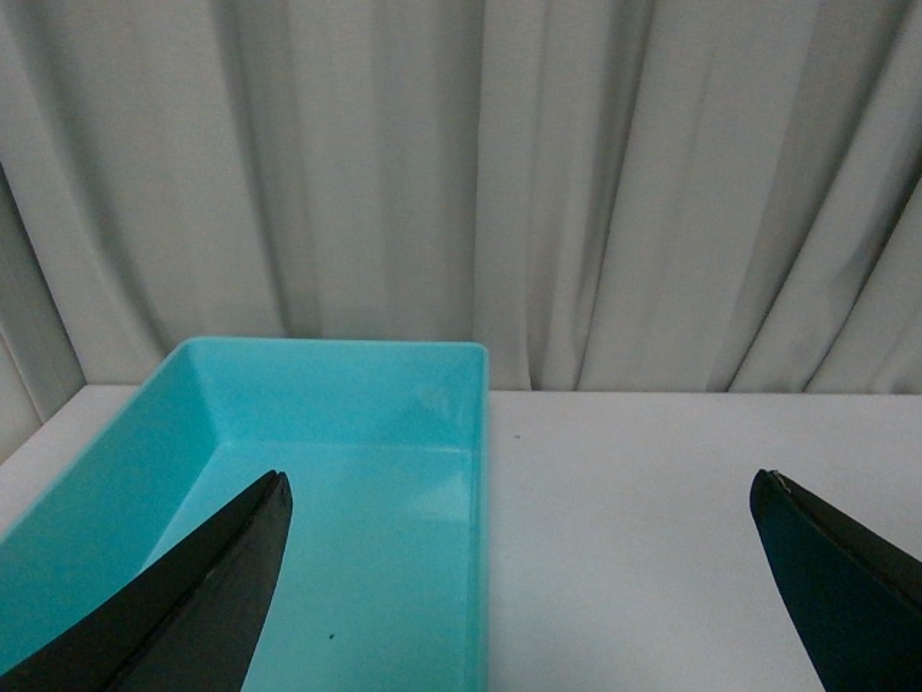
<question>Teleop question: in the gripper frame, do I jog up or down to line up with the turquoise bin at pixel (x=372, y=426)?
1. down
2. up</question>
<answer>1</answer>
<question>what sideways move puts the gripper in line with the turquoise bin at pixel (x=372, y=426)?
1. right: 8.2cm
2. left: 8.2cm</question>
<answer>2</answer>
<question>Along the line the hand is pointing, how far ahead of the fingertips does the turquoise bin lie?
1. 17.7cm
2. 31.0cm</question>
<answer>2</answer>
